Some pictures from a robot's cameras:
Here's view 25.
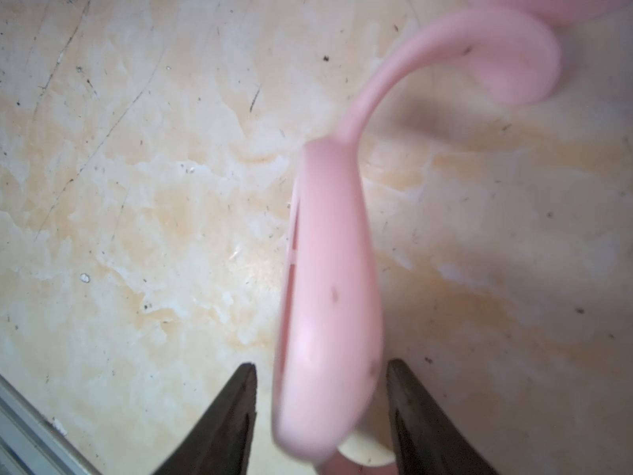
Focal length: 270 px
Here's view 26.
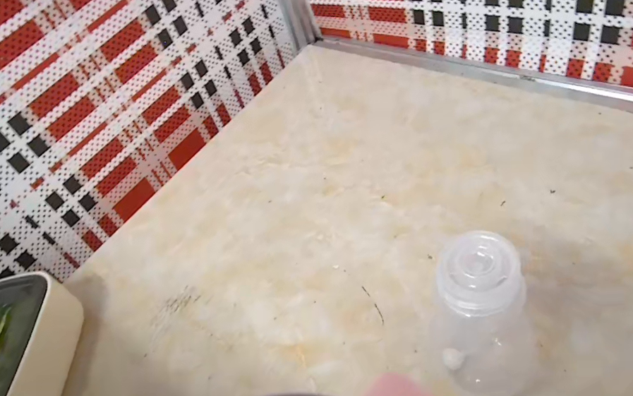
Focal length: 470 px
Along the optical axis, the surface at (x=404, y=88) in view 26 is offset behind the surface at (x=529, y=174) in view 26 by 6.4 inches.
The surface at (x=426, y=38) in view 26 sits 30.0 inches from the camera.
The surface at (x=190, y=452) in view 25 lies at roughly 2.4 inches from the camera.
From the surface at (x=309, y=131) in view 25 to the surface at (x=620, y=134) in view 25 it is 3.6 inches.
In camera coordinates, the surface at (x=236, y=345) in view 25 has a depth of 4.8 inches.
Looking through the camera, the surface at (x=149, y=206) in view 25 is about 5.2 inches away.
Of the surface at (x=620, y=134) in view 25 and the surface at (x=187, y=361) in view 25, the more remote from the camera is the surface at (x=187, y=361) in view 25.
